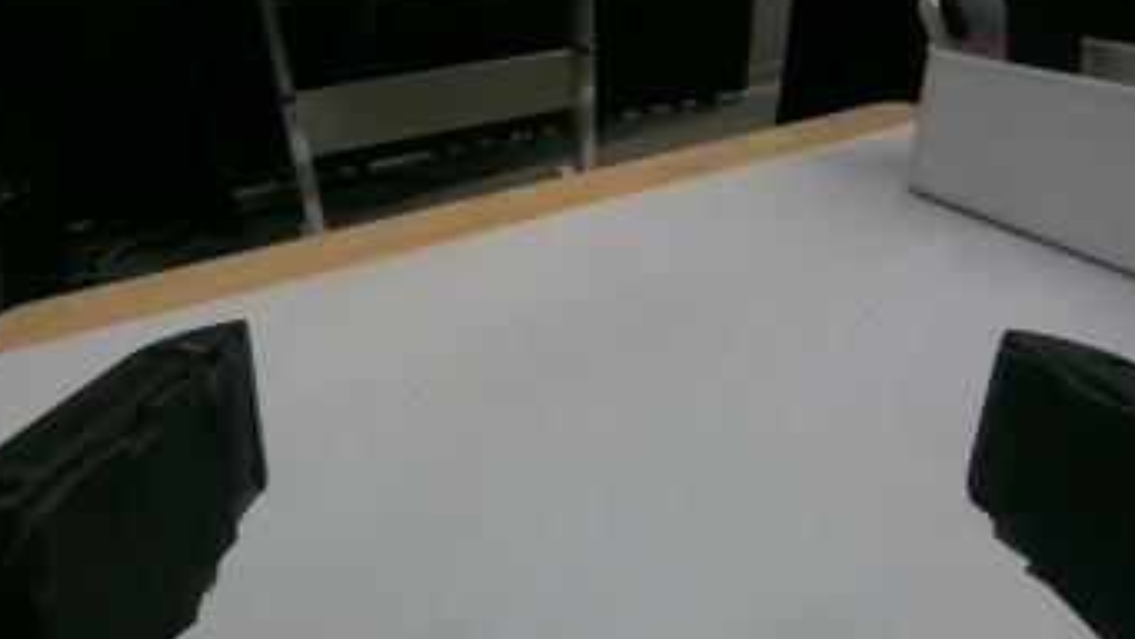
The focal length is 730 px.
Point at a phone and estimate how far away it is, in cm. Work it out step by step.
Position in the image: (963, 4)
Edge pixels: (920, 16), (1003, 16)
Apparent size = 1003 − 920 = 83 px
Physical size ≈ 5.5 cm
Depth = focal length × physical size / apparent size = 730 × 5.5 / 83 = 48.4 cm
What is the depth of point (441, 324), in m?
0.373
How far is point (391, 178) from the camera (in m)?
2.211
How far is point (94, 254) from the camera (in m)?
1.829
